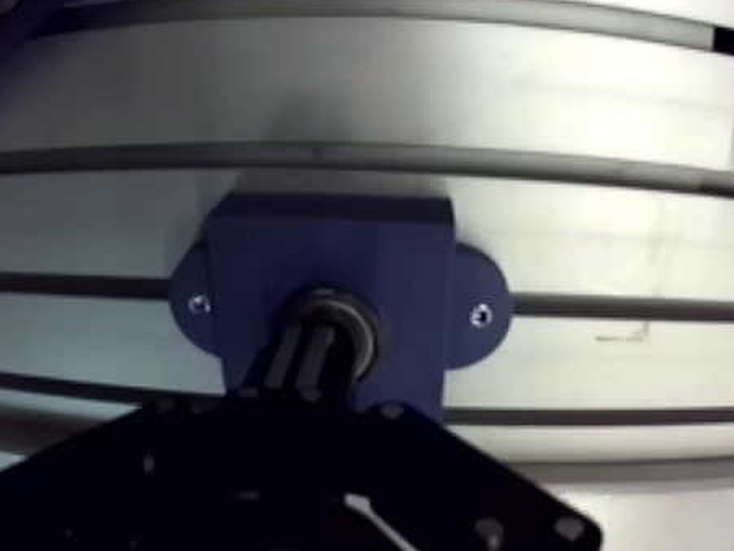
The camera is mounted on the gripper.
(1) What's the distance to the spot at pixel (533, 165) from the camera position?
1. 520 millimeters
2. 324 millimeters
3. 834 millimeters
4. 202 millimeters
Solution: 4.
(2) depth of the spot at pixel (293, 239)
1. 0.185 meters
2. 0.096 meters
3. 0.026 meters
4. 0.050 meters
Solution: 1.
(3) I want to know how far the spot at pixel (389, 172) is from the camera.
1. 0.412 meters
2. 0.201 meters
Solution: 2.
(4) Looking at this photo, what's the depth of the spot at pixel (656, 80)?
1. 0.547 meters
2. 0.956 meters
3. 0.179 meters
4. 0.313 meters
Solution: 3.
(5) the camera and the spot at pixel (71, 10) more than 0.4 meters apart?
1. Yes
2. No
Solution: 2.
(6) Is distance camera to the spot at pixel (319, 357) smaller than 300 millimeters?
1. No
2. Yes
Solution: 2.
